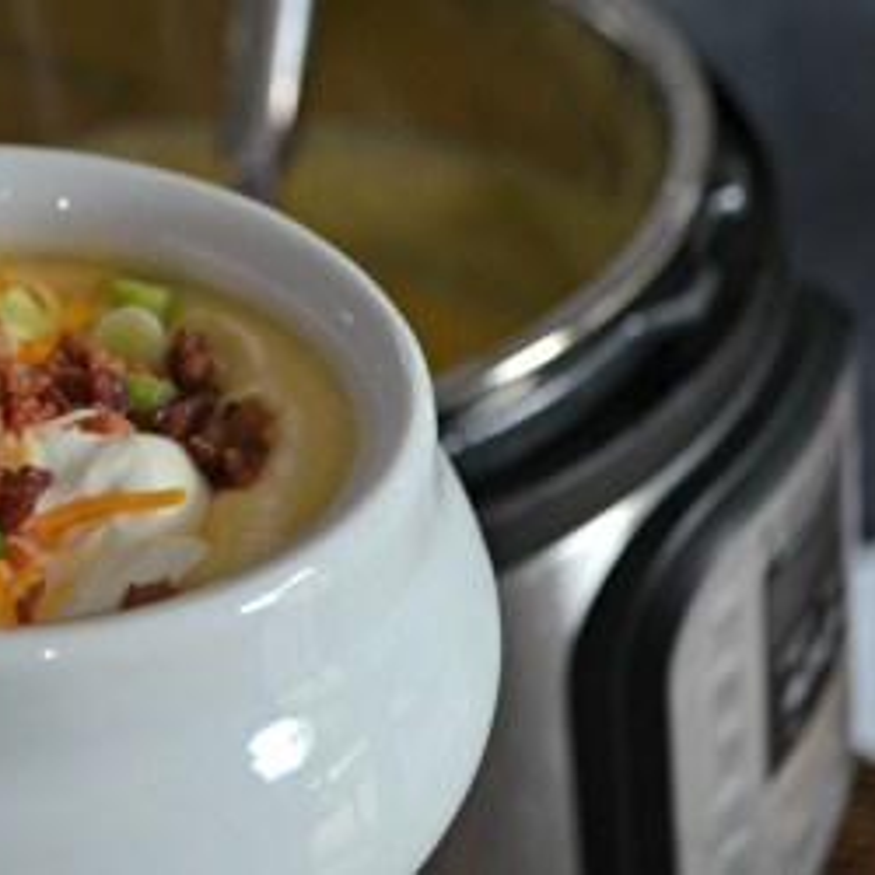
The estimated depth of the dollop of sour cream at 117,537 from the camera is 459 millimeters.
